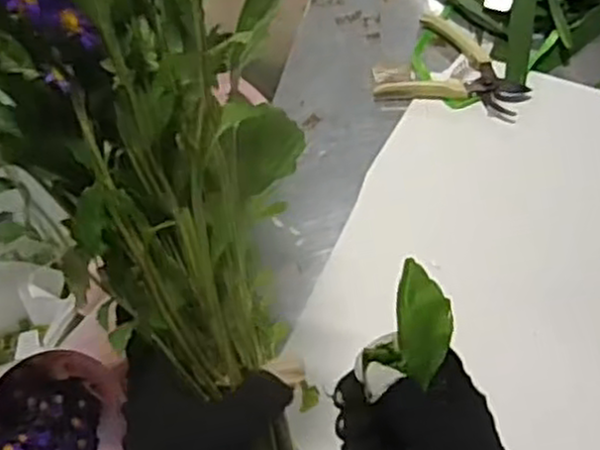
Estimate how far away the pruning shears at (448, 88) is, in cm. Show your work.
Edges: (420, 22), (530, 97)
True size parallel to the image plane ~ 14.9 cm
Size in the image = sqrt((530 - 420)**2 + (97 - 22)**2) = 133 px
Focal length ~ 740 px
Depth = focal length * true size / size in the image = 740 * 14.9 / 133 = 82.9 cm
